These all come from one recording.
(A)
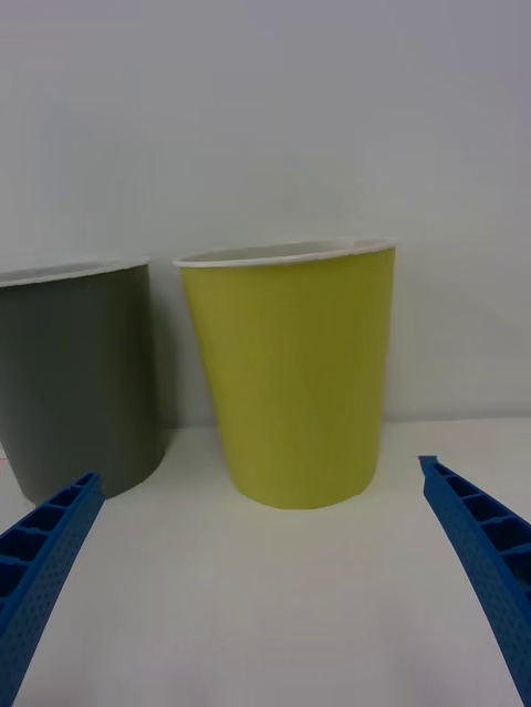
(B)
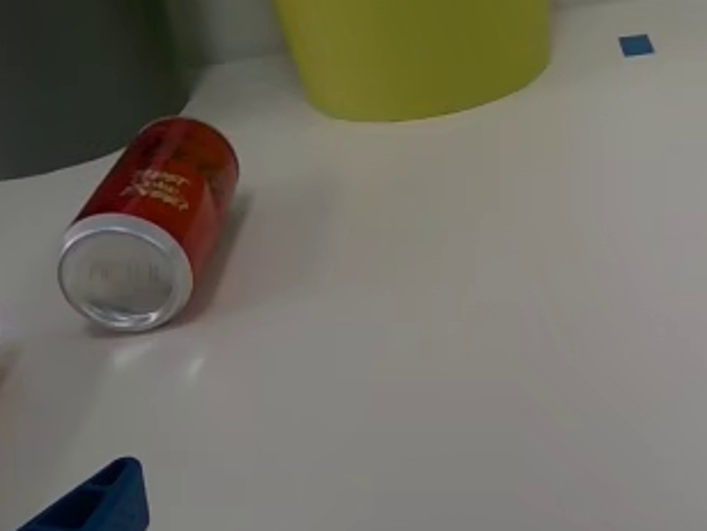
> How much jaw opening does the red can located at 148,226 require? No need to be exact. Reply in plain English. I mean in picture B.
Maybe 0.05 m.
